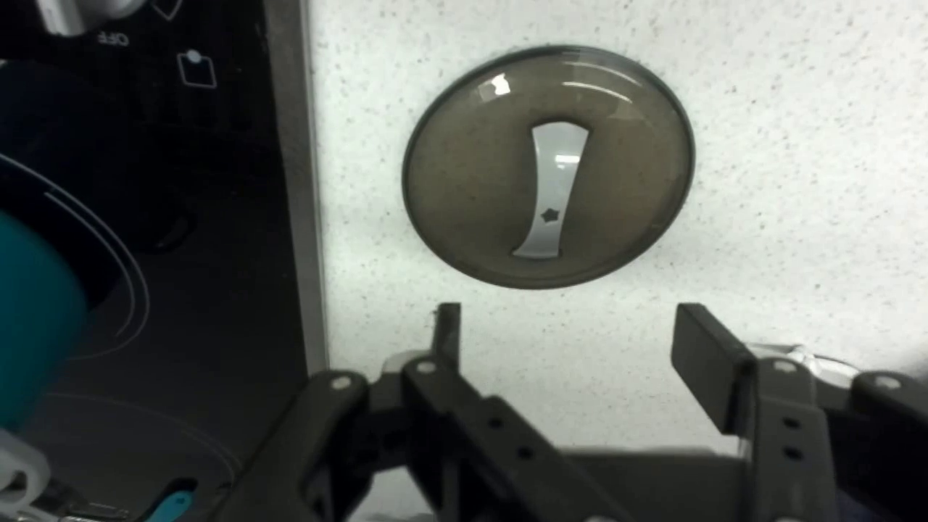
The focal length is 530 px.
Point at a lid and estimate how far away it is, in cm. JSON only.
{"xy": [479, 188], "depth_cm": 20.0}
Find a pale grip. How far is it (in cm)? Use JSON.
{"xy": [556, 170], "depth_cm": 18.8}
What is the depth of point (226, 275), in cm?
24.0
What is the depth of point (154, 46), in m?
0.17
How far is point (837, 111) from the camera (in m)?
0.18
